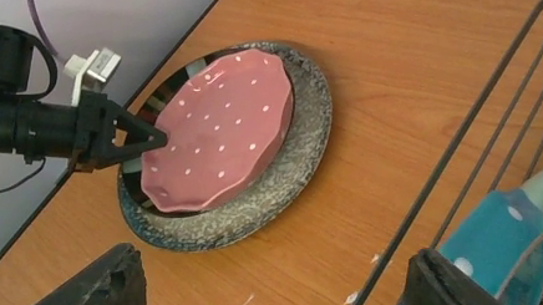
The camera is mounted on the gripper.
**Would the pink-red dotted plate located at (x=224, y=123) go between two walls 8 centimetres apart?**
No

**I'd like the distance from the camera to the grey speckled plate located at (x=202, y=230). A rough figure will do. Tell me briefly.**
The camera sees the grey speckled plate located at (x=202, y=230) at a depth of 49 centimetres.

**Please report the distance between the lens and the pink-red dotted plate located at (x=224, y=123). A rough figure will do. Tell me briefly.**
The z-distance from the camera to the pink-red dotted plate located at (x=224, y=123) is 53 centimetres.

